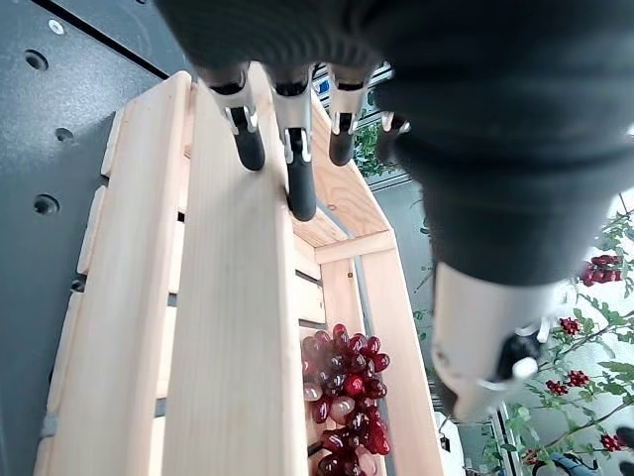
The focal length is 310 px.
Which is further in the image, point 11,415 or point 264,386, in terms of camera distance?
point 11,415

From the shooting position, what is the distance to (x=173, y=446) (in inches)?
4.88

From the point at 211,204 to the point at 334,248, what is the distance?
0.37 metres

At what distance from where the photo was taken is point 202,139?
7.44 inches

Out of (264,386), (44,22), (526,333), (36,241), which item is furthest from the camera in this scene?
(44,22)

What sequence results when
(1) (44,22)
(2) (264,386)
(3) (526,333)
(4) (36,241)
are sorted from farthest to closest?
1. (1) (44,22)
2. (4) (36,241)
3. (2) (264,386)
4. (3) (526,333)

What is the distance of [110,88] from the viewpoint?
240 mm

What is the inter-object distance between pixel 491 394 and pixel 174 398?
0.12m

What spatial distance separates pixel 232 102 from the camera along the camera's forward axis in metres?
0.11

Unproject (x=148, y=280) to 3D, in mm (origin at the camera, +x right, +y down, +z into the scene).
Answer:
(-93, 13, 163)

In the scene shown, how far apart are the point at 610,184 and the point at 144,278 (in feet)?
0.61

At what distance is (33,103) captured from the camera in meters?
0.19

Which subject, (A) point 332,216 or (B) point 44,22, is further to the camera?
(A) point 332,216

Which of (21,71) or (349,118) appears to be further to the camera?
(21,71)

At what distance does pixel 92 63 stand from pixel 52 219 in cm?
12.9

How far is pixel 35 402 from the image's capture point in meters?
0.16

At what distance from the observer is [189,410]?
0.13 metres

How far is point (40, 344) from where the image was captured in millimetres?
169

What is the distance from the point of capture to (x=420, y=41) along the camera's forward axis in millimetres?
50

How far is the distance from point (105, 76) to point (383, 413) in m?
0.45

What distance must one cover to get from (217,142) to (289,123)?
8.1cm

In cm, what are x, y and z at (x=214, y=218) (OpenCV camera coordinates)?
(-5.7, -1.9, 16.0)

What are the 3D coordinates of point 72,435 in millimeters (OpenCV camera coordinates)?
(-122, 87, 149)
